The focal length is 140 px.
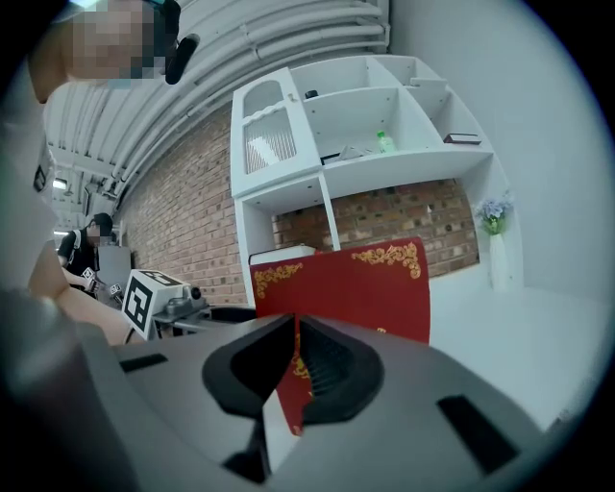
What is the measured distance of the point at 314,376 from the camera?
0.08m

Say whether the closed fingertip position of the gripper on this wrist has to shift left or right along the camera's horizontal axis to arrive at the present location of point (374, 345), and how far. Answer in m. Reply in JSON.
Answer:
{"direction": "right", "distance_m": 0.044}

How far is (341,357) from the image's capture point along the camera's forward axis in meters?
0.06

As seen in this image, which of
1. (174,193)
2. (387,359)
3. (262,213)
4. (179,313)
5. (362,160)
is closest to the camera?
(387,359)

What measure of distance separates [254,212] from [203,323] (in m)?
0.44

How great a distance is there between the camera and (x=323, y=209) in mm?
679

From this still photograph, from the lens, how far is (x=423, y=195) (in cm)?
55.4

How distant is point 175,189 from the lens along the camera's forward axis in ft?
3.41

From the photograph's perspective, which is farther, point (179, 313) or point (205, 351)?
point (179, 313)

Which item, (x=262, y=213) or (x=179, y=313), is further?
(x=262, y=213)

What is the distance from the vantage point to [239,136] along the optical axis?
0.45 m

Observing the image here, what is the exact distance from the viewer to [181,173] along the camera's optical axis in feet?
3.39

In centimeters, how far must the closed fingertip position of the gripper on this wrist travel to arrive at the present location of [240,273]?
76.6

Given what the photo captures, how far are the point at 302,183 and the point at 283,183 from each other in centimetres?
5.4

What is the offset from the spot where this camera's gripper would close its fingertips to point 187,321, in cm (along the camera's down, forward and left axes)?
(3.0, 1.5, 11.2)

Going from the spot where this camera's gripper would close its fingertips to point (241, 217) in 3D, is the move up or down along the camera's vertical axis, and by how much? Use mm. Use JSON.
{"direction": "up", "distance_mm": 138}

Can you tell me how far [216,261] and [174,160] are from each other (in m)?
1.27

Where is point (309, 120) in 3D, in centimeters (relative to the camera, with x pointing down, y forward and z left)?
(-51.5, 49.8, -4.4)

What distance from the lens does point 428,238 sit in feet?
1.79

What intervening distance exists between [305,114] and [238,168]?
285 mm

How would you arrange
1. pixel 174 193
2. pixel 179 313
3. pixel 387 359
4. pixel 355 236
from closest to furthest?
1. pixel 387 359
2. pixel 179 313
3. pixel 355 236
4. pixel 174 193

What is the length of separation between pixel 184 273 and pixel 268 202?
38.39 inches

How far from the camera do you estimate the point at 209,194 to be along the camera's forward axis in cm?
89.2

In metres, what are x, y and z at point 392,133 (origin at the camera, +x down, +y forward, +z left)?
(-0.519, 0.511, -0.435)

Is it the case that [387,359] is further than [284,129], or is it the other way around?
[284,129]

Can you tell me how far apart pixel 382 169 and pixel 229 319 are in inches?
22.06

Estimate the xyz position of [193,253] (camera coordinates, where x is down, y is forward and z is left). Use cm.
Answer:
(6.5, 91.3, 76.1)
